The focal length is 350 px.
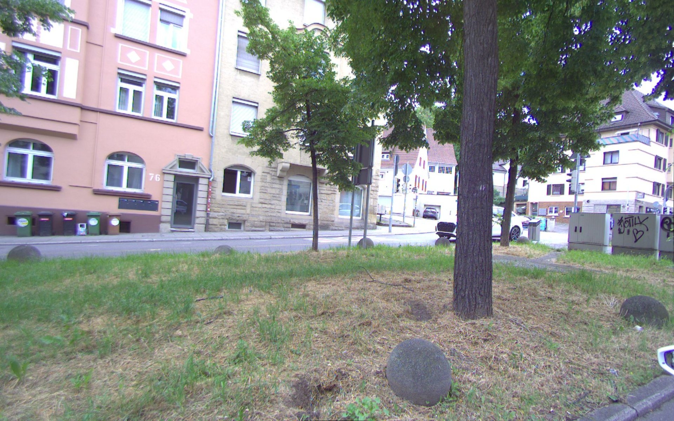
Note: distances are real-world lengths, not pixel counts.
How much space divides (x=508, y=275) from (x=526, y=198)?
2098 inches

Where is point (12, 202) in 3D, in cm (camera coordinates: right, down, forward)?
(-1254, -38, 1324)

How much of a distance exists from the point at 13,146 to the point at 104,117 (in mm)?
3301

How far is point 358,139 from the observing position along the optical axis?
29.2 ft

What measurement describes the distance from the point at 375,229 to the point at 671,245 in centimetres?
1221

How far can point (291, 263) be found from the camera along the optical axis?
6.47 metres

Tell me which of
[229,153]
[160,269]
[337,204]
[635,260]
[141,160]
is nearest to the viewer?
[160,269]

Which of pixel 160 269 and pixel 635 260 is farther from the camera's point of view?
pixel 635 260

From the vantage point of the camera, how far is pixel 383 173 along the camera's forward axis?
48.1 metres

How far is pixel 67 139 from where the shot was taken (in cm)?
1405

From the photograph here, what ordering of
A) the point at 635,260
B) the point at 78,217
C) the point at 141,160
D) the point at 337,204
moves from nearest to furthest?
the point at 635,260
the point at 78,217
the point at 141,160
the point at 337,204

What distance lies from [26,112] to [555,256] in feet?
62.5

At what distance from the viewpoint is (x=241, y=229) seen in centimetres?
1723

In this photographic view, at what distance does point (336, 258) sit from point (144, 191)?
11995 mm

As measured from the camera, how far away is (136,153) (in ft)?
50.6

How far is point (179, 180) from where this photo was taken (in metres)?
16.4

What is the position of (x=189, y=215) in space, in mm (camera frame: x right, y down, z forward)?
(-7278, 129, 16702)

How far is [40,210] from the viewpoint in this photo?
520 inches

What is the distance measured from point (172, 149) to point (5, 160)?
592 centimetres

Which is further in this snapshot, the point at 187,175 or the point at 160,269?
the point at 187,175

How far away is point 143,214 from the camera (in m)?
15.3

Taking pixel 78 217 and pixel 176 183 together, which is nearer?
pixel 78 217

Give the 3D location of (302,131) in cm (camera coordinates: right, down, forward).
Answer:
(-88, -185, 813)
